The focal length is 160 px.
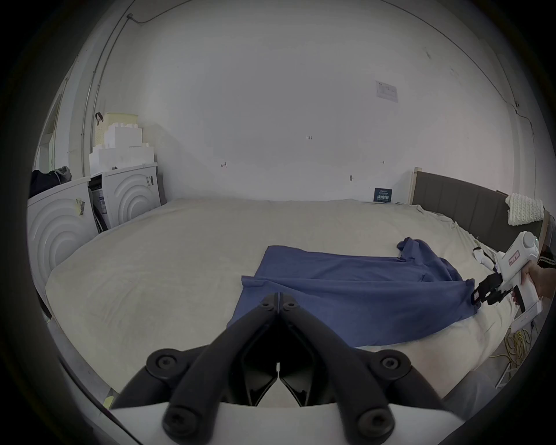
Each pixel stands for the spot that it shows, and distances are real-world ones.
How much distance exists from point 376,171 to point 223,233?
1194 millimetres

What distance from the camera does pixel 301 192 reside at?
3.969ft

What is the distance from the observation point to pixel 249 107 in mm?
1003

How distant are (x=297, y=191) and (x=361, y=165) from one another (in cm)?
54.2

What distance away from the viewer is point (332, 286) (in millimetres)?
342

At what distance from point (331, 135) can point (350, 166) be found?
27.7 centimetres

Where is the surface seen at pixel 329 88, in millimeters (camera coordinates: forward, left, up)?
(912, -376, 1002)

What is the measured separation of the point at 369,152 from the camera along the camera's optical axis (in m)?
1.067

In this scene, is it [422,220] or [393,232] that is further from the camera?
[422,220]

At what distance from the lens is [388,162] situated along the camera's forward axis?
1077mm

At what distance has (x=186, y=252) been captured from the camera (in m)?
0.471

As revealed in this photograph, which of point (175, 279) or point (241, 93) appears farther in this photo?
point (241, 93)

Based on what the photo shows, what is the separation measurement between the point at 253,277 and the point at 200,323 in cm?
16.5

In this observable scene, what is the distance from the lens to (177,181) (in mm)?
1226

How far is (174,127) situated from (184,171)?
404 millimetres

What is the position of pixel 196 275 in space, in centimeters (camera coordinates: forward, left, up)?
(37.6, 21.2, -13.6)

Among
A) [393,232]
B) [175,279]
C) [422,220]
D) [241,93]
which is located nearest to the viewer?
[175,279]

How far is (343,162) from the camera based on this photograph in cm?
111.4

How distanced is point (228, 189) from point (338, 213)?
0.839 meters

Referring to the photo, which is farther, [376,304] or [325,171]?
[325,171]

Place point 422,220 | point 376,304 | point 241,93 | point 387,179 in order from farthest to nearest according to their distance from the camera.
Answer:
point 387,179 → point 241,93 → point 422,220 → point 376,304

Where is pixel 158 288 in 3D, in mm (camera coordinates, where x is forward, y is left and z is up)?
(310, 292, -160)

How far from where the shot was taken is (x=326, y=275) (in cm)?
38.5
